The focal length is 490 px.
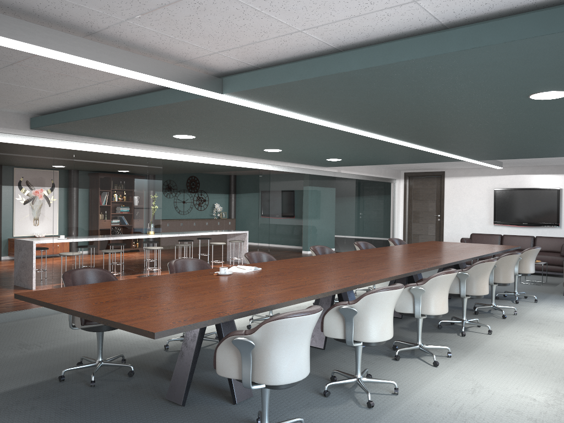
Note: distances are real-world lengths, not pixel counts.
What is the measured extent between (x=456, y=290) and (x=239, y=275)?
236cm

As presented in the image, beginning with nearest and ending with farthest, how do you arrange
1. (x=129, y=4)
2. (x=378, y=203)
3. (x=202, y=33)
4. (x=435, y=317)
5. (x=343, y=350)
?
(x=129, y=4)
(x=202, y=33)
(x=435, y=317)
(x=343, y=350)
(x=378, y=203)

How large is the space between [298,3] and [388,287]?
5.82 ft

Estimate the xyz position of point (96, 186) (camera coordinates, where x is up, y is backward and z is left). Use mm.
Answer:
(304, -5925, 2248)

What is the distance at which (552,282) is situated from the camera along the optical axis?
27.9ft

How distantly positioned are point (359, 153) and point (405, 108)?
3.31 meters

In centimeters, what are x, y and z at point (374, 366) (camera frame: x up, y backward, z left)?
(-123, -388, -73)

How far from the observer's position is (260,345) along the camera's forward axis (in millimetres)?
2352

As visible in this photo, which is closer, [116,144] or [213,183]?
[116,144]

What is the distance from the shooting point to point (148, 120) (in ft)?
14.8

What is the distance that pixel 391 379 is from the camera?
3598 mm

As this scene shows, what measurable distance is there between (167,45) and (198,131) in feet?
7.53

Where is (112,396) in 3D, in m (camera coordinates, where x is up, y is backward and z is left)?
(-1.21, -3.19, 1.11)

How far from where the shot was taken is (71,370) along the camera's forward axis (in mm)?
3671

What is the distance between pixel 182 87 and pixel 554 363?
3647 millimetres

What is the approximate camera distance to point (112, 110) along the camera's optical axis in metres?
4.22

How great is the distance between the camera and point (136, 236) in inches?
251

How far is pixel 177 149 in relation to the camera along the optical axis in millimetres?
6762

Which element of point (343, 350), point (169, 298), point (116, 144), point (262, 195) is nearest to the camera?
point (169, 298)

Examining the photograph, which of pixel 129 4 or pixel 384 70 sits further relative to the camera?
pixel 384 70

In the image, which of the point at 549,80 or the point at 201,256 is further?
the point at 201,256

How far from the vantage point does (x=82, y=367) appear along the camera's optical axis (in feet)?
11.5

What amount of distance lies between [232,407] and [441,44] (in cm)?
242
